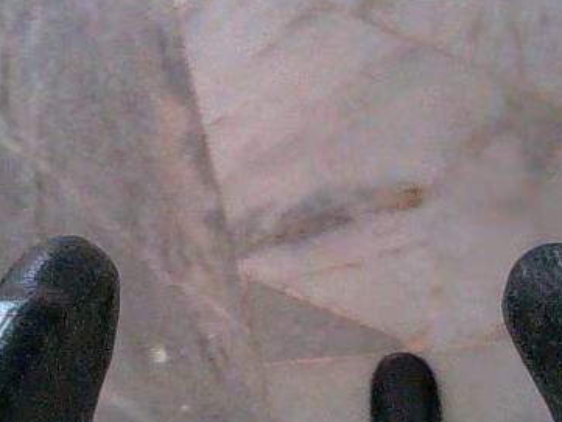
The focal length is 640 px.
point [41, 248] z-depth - 4 inches
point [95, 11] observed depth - 29 inches
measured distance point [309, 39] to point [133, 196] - 10 inches
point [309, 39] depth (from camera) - 28 inches
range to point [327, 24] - 28 inches
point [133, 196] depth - 28 inches
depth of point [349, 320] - 26 inches
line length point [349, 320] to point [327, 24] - 13 inches
